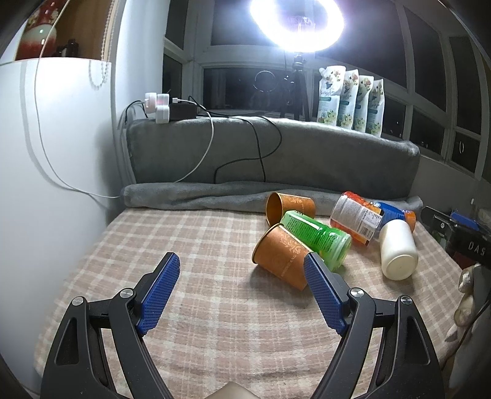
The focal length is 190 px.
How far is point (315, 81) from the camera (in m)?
0.895
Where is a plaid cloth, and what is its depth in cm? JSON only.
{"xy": [234, 323], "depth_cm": 18.5}
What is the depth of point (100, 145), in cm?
33.9
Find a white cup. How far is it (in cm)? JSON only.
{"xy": [398, 247], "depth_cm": 20.8}
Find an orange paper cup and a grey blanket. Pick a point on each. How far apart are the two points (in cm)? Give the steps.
Orange paper cup: at (292, 201), depth ≈ 33.2 cm
Grey blanket: at (237, 195), depth ≈ 40.4 cm
Offset across the image ≈ 10.0 cm
Depth offset = 40.4 - 33.2 = 7.2 cm
Straight-line distance = sqrt(offset across the image^2 + depth offset^2) = sqrt(10.0^2 + 7.2^2) = 12.3 cm
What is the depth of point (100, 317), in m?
0.053
